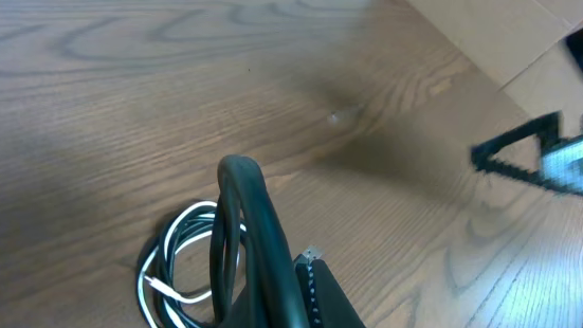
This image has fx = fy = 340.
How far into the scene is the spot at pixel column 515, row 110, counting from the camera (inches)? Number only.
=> 30
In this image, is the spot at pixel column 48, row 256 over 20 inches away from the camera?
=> No.
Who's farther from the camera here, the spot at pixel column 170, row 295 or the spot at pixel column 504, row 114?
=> spot at pixel column 504, row 114
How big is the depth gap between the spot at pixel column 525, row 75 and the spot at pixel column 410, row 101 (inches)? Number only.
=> 6
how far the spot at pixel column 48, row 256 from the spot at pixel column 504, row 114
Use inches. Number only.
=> 31
